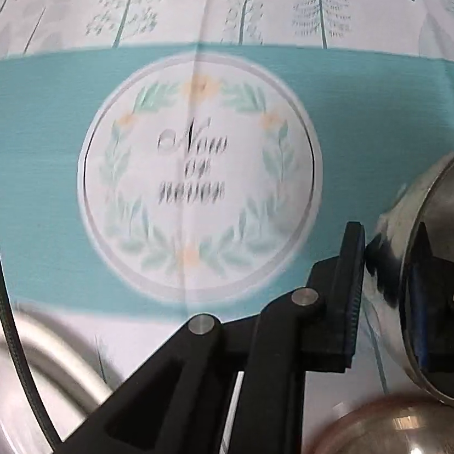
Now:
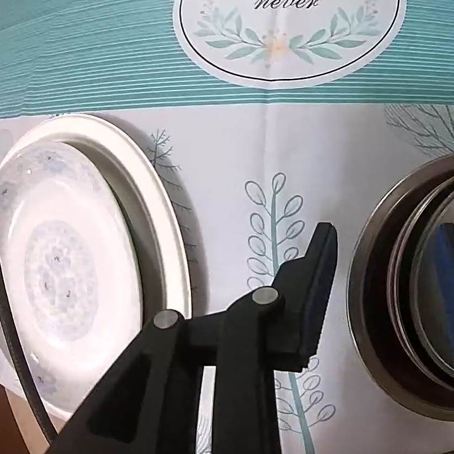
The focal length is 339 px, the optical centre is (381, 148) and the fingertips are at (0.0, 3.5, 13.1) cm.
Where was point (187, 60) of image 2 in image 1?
[103, 264]
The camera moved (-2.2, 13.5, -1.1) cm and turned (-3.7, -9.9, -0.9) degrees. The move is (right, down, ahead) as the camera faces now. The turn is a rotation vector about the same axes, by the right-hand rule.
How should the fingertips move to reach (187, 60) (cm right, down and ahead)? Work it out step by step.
In image 1: (103, 264)
Lens distortion: too large to triangulate
Estimated depth ~ 21.8 cm
Right of the camera ~ -14.5 cm
Down from the camera ~ -6.6 cm
From the fingertips = (right, down, depth) - fingertips = (-14.5, -6.6, 21.8) - (0.0, 3.5, 13.1) = (-14.5, -10.1, 8.7) cm
If I closed now, would that point be between the fingertips? no
